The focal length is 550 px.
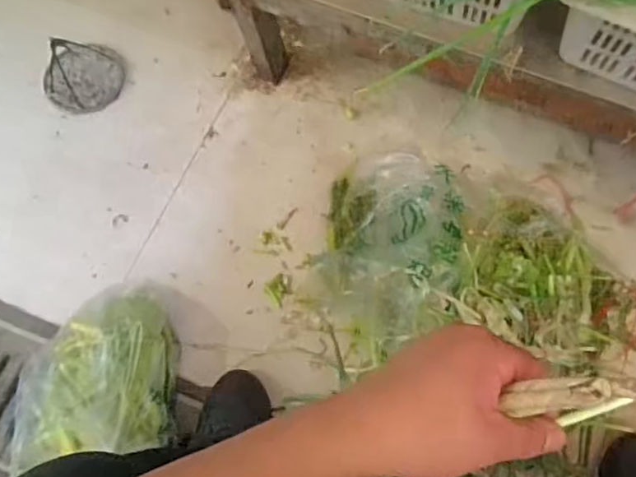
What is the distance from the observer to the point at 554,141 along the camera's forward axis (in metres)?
0.931

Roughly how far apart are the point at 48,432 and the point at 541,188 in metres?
0.826

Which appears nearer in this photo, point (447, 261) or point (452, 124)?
point (447, 261)

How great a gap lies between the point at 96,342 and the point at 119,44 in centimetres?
61.8

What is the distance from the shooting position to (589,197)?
2.991 ft

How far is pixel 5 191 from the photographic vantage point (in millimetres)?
1091

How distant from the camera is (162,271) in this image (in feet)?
3.159

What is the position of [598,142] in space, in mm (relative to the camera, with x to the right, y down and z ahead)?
(491, -168, 907)

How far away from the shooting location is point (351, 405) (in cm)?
28.5

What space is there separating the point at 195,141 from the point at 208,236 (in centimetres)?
18.2

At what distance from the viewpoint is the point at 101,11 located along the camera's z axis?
1.207 metres

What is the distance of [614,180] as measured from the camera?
2.963ft

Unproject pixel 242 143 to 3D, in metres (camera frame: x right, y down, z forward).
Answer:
(-0.127, -0.168, 1.008)

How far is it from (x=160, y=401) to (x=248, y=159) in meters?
0.423

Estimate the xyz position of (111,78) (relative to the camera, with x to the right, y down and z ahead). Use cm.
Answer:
(-36.8, -29.2, 107.4)

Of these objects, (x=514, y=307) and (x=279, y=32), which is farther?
(x=279, y=32)

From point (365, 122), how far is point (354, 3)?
0.863 ft

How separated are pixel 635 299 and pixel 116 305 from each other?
805 mm

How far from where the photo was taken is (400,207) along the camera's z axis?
85.2 centimetres

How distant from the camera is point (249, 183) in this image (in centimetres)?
98.3

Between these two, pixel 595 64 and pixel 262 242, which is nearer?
pixel 595 64

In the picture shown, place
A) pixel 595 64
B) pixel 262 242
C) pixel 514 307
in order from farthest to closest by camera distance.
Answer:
pixel 262 242, pixel 514 307, pixel 595 64

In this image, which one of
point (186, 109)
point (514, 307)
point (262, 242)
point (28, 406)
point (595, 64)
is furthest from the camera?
point (186, 109)
